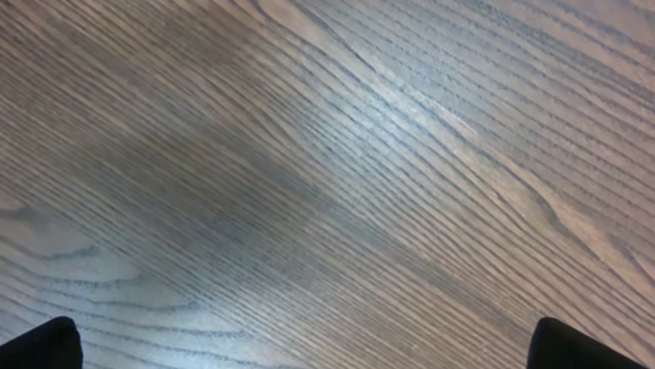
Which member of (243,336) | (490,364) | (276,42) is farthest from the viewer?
(490,364)

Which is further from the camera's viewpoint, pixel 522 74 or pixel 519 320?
pixel 519 320

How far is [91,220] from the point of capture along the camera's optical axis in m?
0.218

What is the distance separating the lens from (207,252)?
0.230 m

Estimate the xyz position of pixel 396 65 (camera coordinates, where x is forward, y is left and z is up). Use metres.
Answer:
(0.225, -0.035, 0.062)

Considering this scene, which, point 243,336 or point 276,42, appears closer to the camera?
point 276,42

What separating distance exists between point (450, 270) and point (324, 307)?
0.246 ft

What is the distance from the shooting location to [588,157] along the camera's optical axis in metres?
0.249

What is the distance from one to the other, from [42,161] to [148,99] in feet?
0.209

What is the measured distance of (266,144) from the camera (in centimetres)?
22.3

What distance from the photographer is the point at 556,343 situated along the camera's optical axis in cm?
8.3

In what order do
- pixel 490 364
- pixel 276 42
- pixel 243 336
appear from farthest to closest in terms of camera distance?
pixel 490 364 → pixel 243 336 → pixel 276 42

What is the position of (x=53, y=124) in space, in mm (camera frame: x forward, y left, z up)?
(207, 139, 31)

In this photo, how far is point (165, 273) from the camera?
22.8 centimetres

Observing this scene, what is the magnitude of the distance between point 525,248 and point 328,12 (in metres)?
0.172

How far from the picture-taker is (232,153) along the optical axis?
0.222m

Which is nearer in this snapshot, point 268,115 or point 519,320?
point 268,115

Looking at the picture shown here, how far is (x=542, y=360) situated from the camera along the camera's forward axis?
86mm

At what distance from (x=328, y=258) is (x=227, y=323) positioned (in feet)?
0.225

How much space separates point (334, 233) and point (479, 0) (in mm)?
143

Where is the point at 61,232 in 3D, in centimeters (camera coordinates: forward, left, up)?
(21.7, 14.2, -2.6)

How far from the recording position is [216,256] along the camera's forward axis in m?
0.231

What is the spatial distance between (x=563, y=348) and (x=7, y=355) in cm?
9.8
